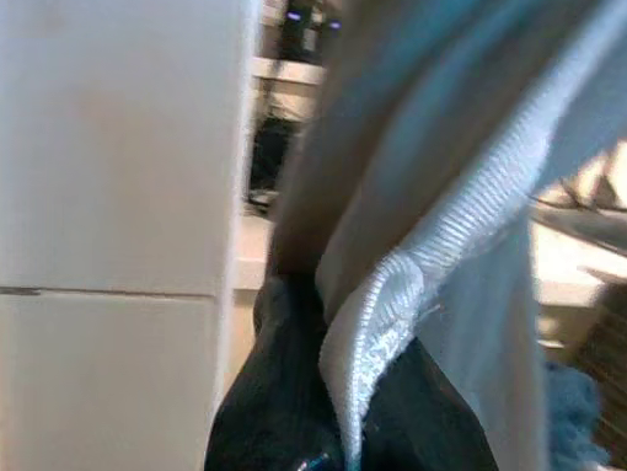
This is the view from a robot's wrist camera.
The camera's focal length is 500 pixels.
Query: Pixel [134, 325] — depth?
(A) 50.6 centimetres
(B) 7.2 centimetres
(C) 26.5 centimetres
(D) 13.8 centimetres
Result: C
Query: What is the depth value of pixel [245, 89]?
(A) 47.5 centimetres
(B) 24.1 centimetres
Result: B
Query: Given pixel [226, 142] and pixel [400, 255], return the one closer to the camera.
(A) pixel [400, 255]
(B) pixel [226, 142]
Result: A
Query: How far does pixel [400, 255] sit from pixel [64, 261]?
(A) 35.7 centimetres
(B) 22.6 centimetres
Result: B
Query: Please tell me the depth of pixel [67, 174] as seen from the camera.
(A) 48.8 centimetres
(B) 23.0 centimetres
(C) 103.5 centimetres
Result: B
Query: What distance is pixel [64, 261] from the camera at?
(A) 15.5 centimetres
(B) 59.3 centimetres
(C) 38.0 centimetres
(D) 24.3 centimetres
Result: D
